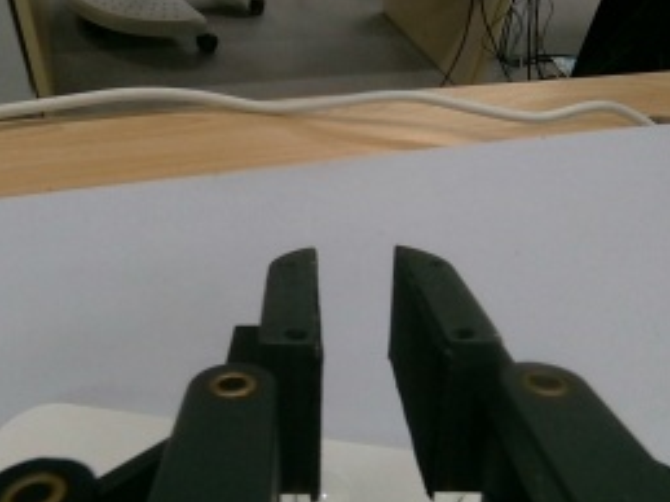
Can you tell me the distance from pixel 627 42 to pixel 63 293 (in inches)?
57.14

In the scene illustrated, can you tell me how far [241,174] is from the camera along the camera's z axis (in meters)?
0.282

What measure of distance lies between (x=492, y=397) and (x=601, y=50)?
1.541 meters

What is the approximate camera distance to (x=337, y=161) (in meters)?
0.304

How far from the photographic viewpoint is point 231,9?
196.2 cm

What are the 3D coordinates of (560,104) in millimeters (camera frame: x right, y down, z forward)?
(161, -105, 417)

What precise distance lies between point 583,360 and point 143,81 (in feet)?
5.057

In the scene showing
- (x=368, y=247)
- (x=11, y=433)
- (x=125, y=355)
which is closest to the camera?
(x=11, y=433)

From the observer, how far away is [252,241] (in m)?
0.249

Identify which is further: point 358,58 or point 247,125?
point 358,58

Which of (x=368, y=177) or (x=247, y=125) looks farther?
(x=247, y=125)

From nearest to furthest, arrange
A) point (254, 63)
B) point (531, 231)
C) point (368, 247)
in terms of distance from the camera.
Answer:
point (368, 247) < point (531, 231) < point (254, 63)

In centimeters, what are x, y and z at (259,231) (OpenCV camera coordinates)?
(-3.5, -0.9, 25.4)

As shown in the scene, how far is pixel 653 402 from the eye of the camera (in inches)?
8.70

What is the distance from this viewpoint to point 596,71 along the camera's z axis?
1417 mm

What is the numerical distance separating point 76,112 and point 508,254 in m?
0.270

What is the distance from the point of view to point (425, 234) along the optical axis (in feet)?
0.892

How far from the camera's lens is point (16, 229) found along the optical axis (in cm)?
23.1

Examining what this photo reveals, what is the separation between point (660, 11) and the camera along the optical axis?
1.265 metres

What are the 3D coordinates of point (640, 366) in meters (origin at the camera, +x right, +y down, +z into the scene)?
(0.123, 0.047, 0.234)

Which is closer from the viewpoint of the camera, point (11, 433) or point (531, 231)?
point (11, 433)
